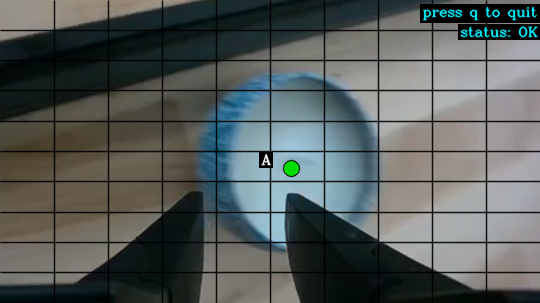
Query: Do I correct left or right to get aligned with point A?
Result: right
